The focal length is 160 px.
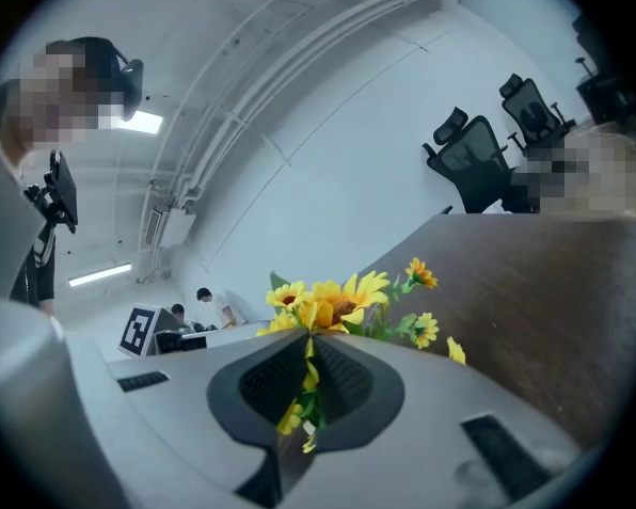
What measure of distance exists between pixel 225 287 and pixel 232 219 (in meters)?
1.267

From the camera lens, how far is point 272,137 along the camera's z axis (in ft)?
5.630

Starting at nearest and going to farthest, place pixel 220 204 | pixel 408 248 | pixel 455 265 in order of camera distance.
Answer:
pixel 455 265
pixel 408 248
pixel 220 204

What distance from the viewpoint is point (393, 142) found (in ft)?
4.398

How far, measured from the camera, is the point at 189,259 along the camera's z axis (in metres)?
2.853

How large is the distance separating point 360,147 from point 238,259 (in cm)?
227.1

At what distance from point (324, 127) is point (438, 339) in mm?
2040

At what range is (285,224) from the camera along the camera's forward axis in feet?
6.410

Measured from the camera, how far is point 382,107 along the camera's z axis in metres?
1.259

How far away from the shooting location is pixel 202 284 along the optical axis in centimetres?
287.6

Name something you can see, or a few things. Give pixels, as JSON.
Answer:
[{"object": "flower heads", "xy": [335, 303]}]

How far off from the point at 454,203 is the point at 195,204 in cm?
381.6

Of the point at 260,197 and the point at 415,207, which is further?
the point at 260,197

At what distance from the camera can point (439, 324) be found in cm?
19.2

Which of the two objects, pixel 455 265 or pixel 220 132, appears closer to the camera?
pixel 455 265

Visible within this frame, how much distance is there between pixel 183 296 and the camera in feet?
10.917

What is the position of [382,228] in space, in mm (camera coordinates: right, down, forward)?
(679, -265, 1614)

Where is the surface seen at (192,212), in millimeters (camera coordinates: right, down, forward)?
(-2086, -680, 2186)
